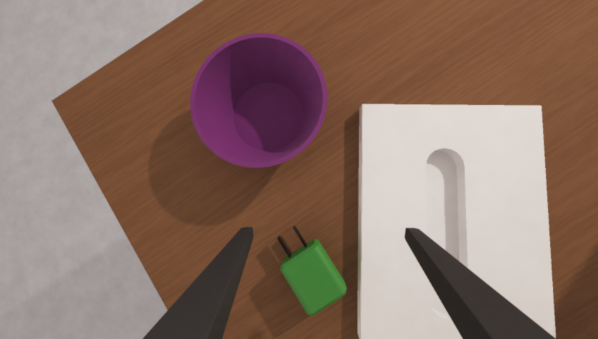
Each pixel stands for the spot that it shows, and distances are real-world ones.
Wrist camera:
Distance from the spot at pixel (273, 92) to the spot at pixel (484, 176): 15.9 cm
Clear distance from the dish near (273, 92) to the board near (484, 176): 3.3 cm
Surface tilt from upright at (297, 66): 20 deg
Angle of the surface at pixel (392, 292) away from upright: 90 deg
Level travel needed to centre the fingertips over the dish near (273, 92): 8.6 cm
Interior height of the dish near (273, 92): 3.6 cm
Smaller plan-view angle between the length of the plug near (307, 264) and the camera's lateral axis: 57 deg
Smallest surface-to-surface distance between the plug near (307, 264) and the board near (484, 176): 1.0 cm
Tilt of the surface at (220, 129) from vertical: 22 deg
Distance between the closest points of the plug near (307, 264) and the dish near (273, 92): 4.5 cm
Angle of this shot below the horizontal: 84 deg
